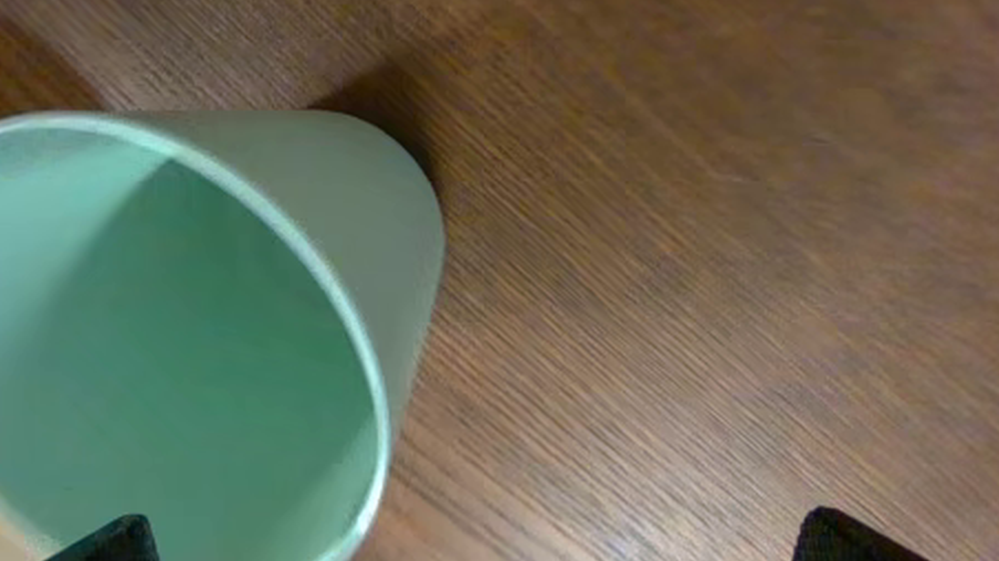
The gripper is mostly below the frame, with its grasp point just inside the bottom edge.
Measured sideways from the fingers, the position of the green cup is 7 cm left.
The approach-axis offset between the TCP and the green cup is 7 cm.
